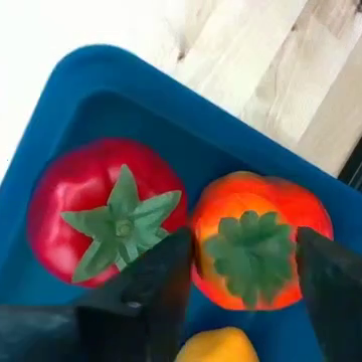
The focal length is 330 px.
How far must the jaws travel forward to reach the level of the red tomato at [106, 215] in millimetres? 12 mm
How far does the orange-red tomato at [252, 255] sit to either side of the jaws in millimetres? 4 mm to the right
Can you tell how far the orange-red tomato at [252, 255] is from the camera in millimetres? 94 mm
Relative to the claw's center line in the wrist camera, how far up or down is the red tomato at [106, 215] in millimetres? 3 mm up
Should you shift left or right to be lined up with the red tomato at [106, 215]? left
